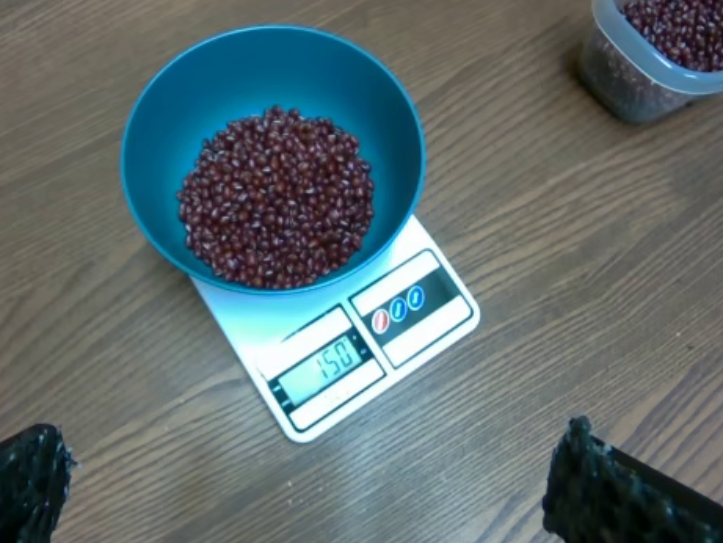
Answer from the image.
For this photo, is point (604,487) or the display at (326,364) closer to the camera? point (604,487)
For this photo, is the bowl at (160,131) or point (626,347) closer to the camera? bowl at (160,131)
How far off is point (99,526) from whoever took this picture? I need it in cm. 29.8
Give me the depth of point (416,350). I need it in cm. 33.9
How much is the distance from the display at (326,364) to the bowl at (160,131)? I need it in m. 0.178
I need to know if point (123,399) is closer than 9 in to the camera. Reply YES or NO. NO.
